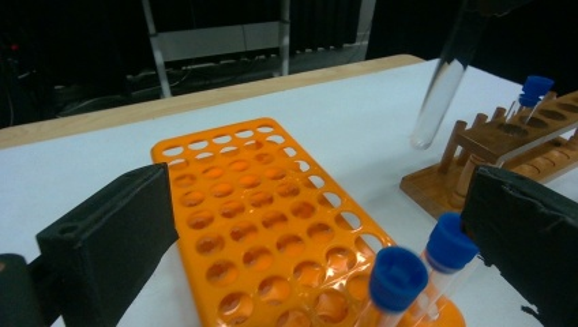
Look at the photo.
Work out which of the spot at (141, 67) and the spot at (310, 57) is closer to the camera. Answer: The spot at (141, 67).
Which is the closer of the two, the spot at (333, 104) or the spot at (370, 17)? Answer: The spot at (333, 104).
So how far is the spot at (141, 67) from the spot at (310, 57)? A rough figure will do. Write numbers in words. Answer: One hundred twenty-seven centimetres.
